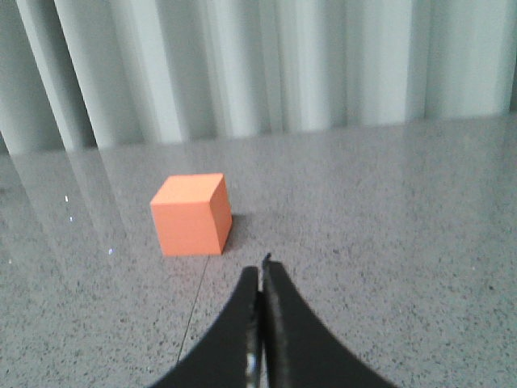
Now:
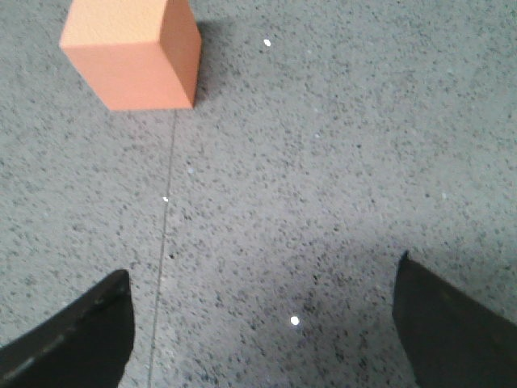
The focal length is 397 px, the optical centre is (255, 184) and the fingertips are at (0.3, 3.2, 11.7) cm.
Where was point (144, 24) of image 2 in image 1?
[202, 195]
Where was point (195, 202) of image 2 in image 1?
[214, 305]
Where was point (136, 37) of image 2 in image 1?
[196, 199]
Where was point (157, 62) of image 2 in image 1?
[206, 217]
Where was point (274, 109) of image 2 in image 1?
[277, 255]
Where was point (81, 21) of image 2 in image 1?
[165, 193]
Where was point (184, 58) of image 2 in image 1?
[221, 223]
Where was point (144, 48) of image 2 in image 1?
[199, 206]
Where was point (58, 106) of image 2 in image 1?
[128, 254]
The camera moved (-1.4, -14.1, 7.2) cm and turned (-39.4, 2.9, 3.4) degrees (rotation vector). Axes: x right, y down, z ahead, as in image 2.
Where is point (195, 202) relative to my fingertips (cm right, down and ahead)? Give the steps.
In image 1: (214, 305)
Lens distortion: small
Without the rotation = (214, 305) rotated by (39.4, -2.9, -3.4) degrees = (190, 23)
Shift in y = 23 − 202 = -179 px
Pixels from centre = 23 − 184 = -161 px
Depth = (focal length × move down − pixels from centre × move ahead) / shift = (397 × (-14.1) − (-161) × 7.2) / (-179) = (-5597.7 − (-1159.2)) / (-179) = -4438.5 / (-179) = 24.8 cm
Right of the camera = (x − centre x) × depth / focal length = (195 − 255) × 24.8 / 397 = -3.7 cm
Down from the camera = (y − centre y) × depth / focal length = (202 − 184) × 24.8 / 397 = 1.1 cm
From the fingertips = (right, down, depth) − fingertips = (-3.7, 1.1, 24.8) − (0.3, 3.2, 11.7) = (-4.0, -2.1, 13.1) cm
Is that point where the fingertips would close? no
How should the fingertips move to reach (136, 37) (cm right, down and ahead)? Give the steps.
In image 1: (196, 199)
Lens distortion: small
Without the rotation = (196, 199) rotated by (39.4, -2.9, -3.4) degrees = (148, -113)
Shift in y = -113 − 37 = -150 px
Pixels from centre = -113 − 184 = -297 px
Depth = (focal length × move down − pixels from centre × move ahead) / shift = (397 × (-14.1) − (-297) × 7.2) / (-150) = (-5597.7 − (-2138.4)) / (-150) = -3459.3 / (-150) = 23.1 cm
Right of the camera = (x − centre x) × depth / focal length = (136 − 255) × 23.1 / 397 = -6.9 cm
Down from the camera = (y − centre y) × depth / focal length = (37 − 184) × 23.1 / 397 = -8.6 cm
From the fingertips = (right, down, depth) − fingertips = (-6.9, -8.6, 23.1) − (0.3, 3.2, 11.7) = (-7.2, -11.8, 11.4) cm
Is that point where the fingertips would close? no
